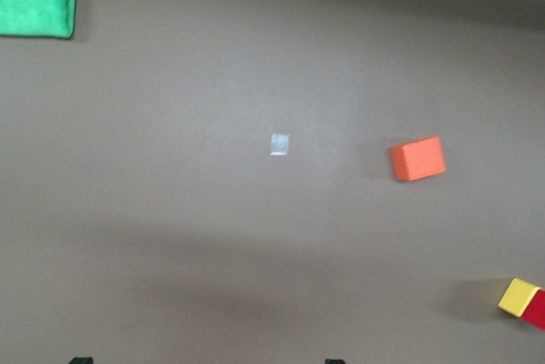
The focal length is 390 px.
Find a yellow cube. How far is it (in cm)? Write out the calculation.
Location: (519, 293)
Edge pixels: (509, 313), (527, 282)
Span in pixels = √((527 - 509)² + (313 - 282)²) = 36 px
True span ≈ 5.1 cm
Depth = focal length · true span / span in pixels = 390 · 5.1 / 36 = 55.2 cm
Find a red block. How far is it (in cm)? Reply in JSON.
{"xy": [539, 312], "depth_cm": 52.4}
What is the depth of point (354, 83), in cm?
54.9
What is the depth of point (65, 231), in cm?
59.2
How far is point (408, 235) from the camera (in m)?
0.580
